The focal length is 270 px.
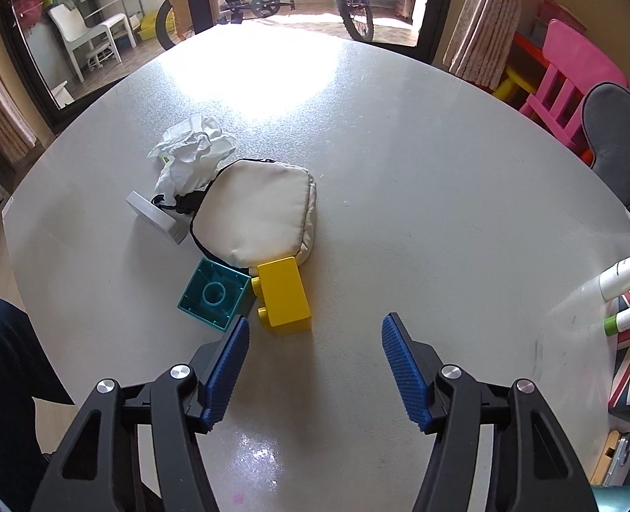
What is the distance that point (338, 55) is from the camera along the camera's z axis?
0.943 ft

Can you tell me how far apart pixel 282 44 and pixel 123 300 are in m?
0.384

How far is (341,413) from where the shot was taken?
0.416ft

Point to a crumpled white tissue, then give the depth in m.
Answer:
(191,156), 0.126 m

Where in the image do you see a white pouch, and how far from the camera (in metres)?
(254, 213), 0.159 metres

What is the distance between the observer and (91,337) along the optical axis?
5.37 inches

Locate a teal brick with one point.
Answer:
(212, 295)

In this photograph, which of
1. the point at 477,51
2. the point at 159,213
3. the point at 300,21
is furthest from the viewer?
the point at 300,21

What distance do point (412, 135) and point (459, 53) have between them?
1097 mm

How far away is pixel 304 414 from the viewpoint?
0.416 ft

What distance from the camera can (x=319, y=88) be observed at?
0.246 m

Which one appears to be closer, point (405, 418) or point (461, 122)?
point (405, 418)

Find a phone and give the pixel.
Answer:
(621, 456)

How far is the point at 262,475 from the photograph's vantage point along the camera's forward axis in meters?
0.110

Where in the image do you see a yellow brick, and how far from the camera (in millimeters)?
(283,295), 122 millimeters

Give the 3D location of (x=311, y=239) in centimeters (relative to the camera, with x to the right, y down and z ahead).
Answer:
(-0.2, -1.0, 16.1)

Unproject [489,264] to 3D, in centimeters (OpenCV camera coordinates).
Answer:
(12.5, 0.7, 16.4)

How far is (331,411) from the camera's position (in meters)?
0.128

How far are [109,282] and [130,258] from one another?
0.084ft

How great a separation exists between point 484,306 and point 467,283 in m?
0.020

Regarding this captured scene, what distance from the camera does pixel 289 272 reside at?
0.127 metres

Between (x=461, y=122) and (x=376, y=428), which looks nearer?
(x=376, y=428)
